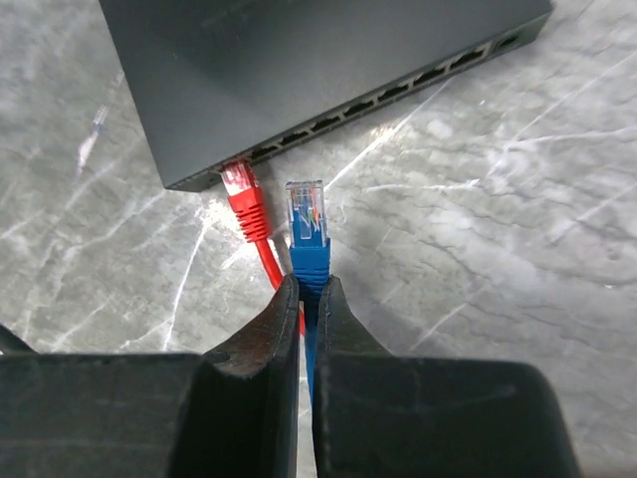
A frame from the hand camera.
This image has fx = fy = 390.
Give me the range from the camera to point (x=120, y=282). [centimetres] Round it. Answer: 20
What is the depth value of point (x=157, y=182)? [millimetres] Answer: 194
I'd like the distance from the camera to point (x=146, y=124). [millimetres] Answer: 166
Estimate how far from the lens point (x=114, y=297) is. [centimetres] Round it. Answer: 20
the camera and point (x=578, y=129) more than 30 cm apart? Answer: No
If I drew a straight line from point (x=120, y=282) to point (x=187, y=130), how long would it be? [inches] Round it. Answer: 4
